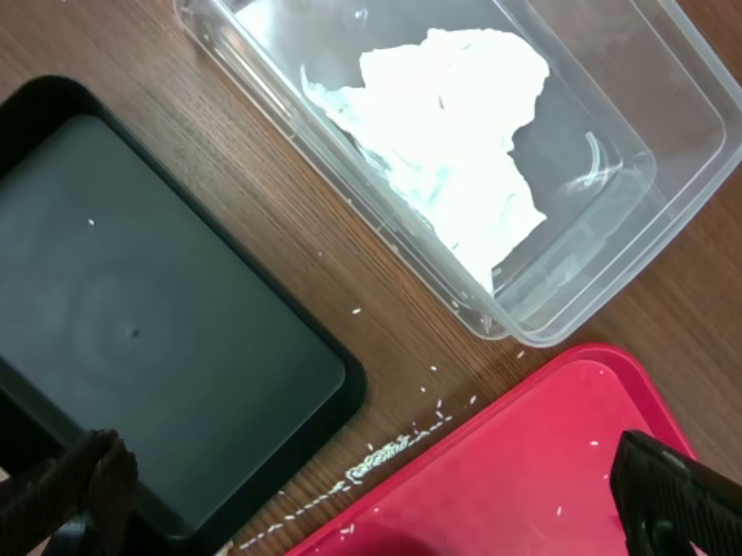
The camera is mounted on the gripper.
How far must I translate sideways so my jaws align with the black tray near (82,314)? Roughly is fine.
Left 19 cm.
Gripper-to-red serving tray near (501,493) alignment offset, please. Roughly is fine.
Right 9 cm; down 23 cm.
How much distance separates the camera from the red serving tray near (501,493)? Roughly is fine.
Roughly 36 cm.
How far is the black tray near (82,314) from me, looking through this camera? Roughly is fine.
Roughly 32 cm.
